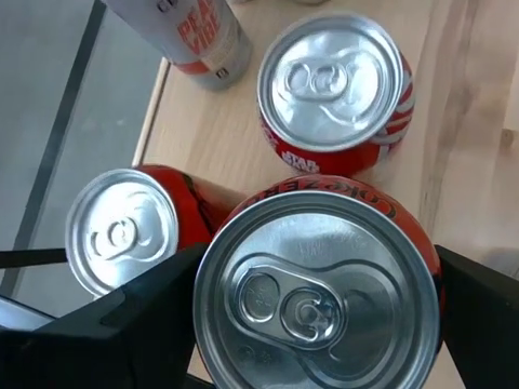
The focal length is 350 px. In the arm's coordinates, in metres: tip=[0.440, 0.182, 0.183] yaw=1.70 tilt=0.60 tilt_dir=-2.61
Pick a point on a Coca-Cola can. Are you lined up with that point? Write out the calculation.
Coca-Cola can: at (335, 81)
Where the gripper would land if it went straight down: (316, 258)
Error right in the image ≈ 0.006 m
Error up in the image ≈ 0.065 m
Image right, in the arm's axes = (cos(yaw), sin(yaw)) = (cos(1.70), sin(1.70)) = (-0.129, 0.992)
Image up, in the arm's axes = (-sin(yaw), cos(yaw)) = (-0.992, -0.129)
Move = error right × image right + error up × image up = 0.006 × (-0.129, 0.992) + 0.065 × (-0.992, -0.129) = (-0.065, -0.002) m
Target = tip + move = (0.440, 0.182) + (-0.065, -0.002) = (0.375, 0.180) m
Distance to move = √((-0.065)² + (-0.002)²) = 0.065 m
Lined up (within 0.02 m)? 0.065 ≥ 0.02, so no
